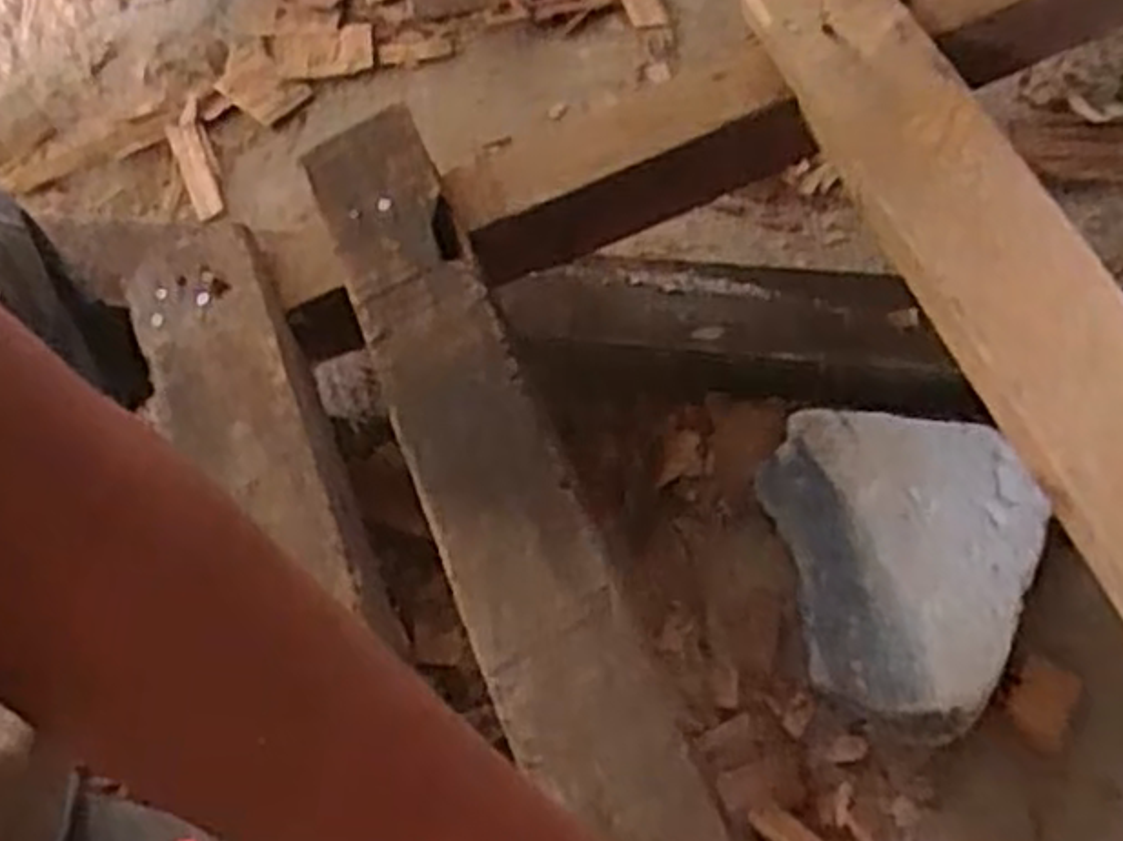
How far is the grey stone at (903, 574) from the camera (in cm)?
56.4
